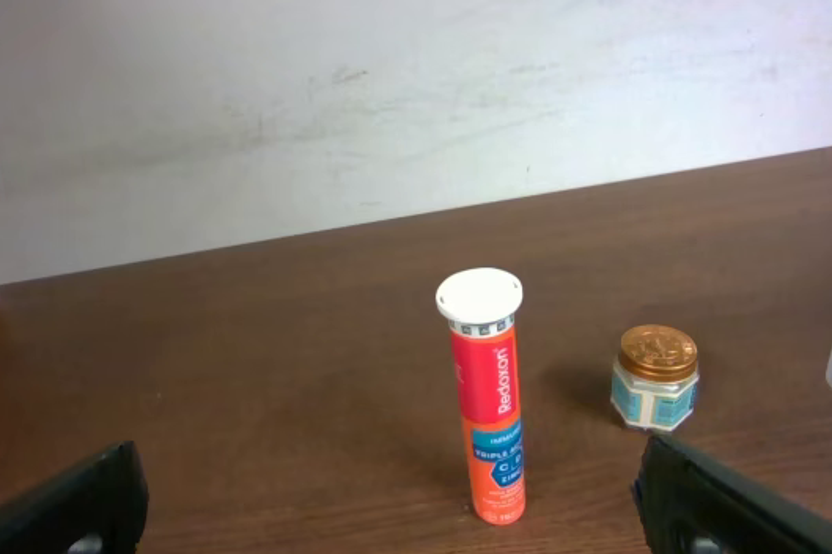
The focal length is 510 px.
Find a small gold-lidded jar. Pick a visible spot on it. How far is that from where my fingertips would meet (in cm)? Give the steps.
Where the fingertips would meet: at (391, 465), depth ~ 9.5 cm
Small gold-lidded jar: at (655, 369), depth ~ 27.1 cm
Forward = object depth - fingertip depth = 27.1 - 9.5 = 17.6 cm
Right of the fingertips ~ 13.9 cm
Down from the fingertips ~ 1.1 cm
Straight-line distance = sqrt(forward**2 + right**2 + down**2) = sqrt(17.6**2 + 13.9**2 + 1.1**2) = 22.5 cm
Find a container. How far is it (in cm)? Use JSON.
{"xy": [480, 293], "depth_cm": 20.0}
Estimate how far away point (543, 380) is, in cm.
34.8
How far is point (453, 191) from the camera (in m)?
0.62
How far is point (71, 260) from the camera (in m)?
0.67
